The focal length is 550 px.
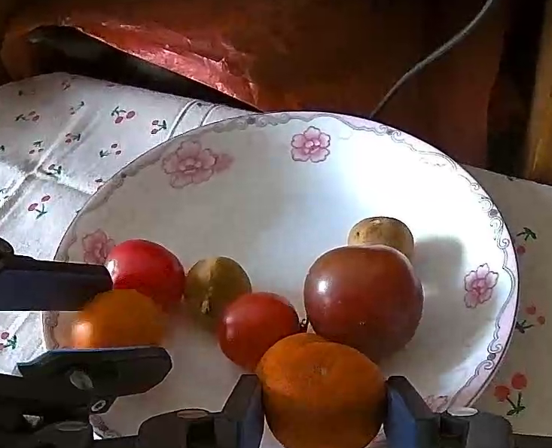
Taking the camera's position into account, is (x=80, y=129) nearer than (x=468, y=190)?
No

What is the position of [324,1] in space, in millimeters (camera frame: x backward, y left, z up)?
(-325, -28, 137)

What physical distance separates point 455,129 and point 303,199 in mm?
145

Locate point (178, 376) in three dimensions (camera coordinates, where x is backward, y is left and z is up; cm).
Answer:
(-20.1, 3.7, -5.6)

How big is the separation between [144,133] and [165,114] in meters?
0.017

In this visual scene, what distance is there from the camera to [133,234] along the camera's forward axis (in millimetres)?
243

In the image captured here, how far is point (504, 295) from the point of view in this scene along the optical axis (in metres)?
0.182

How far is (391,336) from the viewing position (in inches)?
6.94

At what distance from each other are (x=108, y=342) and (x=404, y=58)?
0.272 m

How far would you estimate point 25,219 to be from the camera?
282 mm

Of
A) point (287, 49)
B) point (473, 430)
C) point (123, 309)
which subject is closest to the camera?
point (473, 430)

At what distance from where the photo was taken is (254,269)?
0.236m

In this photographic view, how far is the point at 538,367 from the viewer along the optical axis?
0.192m

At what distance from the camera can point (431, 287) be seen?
0.215 m

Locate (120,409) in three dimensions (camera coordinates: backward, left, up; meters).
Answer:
(-0.183, 0.055, -0.064)

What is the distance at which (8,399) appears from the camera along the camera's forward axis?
0.116 meters

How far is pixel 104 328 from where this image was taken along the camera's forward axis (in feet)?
0.583

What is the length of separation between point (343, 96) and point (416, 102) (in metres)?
0.059

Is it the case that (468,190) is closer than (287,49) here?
Yes

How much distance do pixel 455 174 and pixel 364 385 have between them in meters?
0.124

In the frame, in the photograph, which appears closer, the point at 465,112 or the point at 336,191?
the point at 336,191

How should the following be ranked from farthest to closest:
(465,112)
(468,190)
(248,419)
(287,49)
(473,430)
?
(465,112) → (287,49) → (468,190) → (248,419) → (473,430)

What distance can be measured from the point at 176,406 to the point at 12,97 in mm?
287
